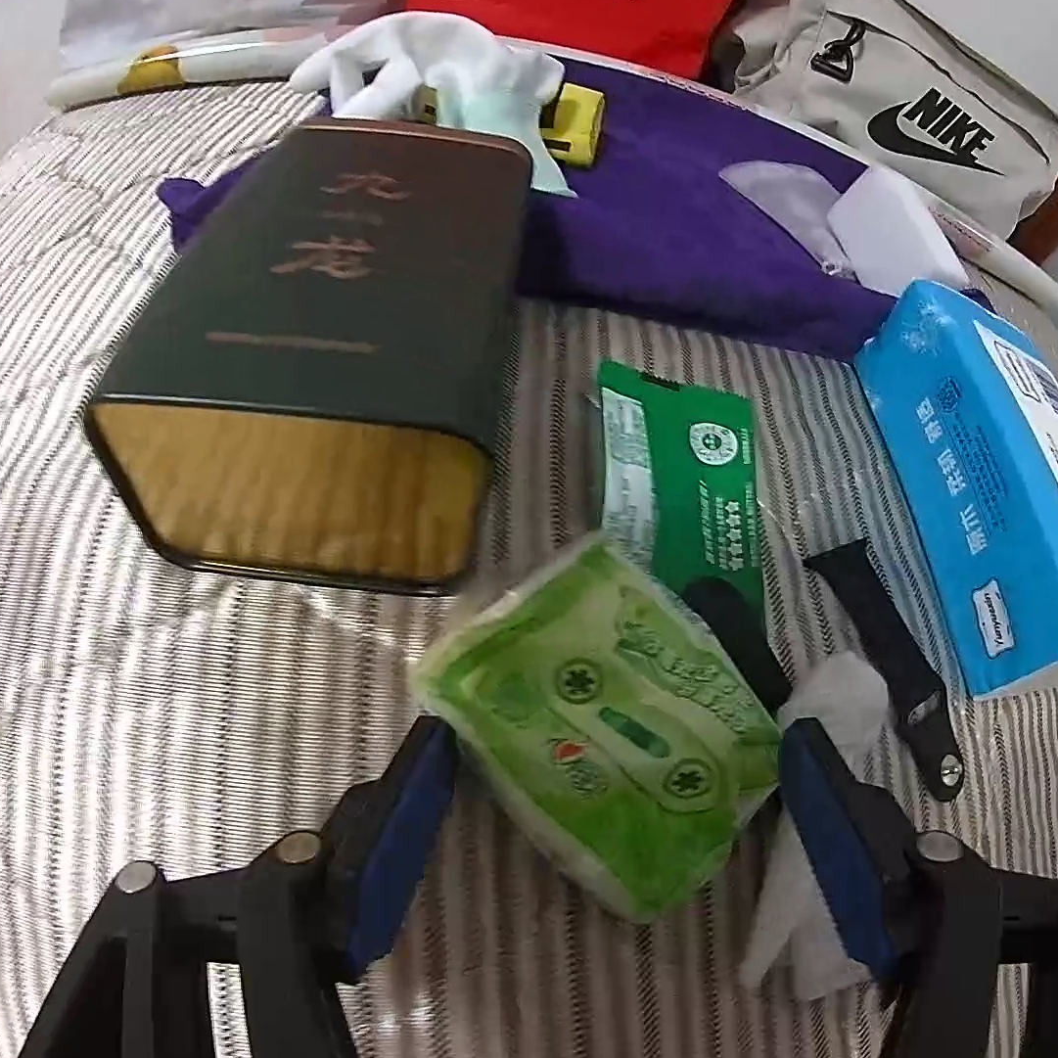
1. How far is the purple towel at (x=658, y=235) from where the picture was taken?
0.182 m
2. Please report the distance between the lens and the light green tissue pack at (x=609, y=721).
0.116 m
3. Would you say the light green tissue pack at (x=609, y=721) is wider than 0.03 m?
yes
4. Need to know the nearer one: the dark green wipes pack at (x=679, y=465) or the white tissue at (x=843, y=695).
the white tissue
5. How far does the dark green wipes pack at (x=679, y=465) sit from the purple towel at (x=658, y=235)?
0.084 m
